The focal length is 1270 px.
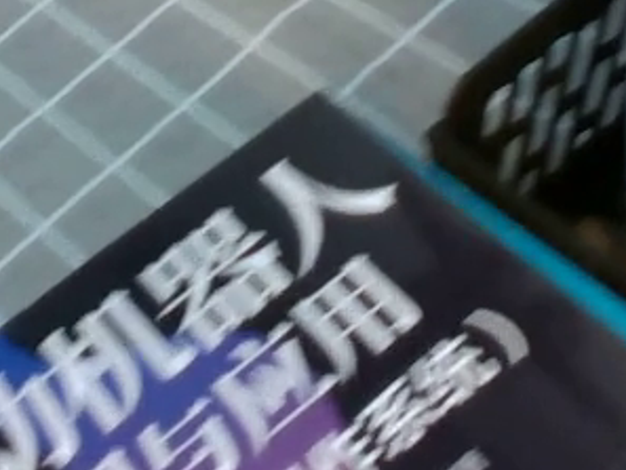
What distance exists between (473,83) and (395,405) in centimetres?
12.8

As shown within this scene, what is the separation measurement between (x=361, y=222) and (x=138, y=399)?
0.07m

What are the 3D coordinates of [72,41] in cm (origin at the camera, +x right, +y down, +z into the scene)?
(-10.1, -8.2, 53.2)

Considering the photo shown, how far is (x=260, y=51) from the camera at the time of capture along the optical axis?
51.0cm

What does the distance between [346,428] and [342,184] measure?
6.3 cm

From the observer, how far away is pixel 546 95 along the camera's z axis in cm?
40.2

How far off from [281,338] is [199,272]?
0.03m

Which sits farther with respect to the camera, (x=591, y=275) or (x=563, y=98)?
(x=563, y=98)

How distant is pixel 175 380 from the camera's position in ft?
0.94

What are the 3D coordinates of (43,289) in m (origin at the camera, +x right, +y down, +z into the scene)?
(-0.099, 0.020, 0.463)

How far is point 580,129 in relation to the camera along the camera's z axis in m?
0.43

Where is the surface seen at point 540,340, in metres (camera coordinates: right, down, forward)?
(0.048, 0.022, 0.278)

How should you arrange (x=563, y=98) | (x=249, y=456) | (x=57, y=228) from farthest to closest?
1. (x=57, y=228)
2. (x=563, y=98)
3. (x=249, y=456)

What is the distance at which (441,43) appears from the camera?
0.50m

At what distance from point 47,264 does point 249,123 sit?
3.73 inches

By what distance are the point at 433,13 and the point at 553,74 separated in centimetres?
11.9

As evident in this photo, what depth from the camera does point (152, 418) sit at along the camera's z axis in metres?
0.28

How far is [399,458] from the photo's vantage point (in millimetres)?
269

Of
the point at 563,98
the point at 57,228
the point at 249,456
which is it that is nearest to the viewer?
the point at 249,456

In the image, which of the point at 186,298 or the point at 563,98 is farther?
the point at 563,98

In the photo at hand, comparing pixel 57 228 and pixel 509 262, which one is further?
pixel 57 228

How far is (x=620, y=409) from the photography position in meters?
0.27

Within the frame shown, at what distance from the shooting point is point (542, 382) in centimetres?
27.2
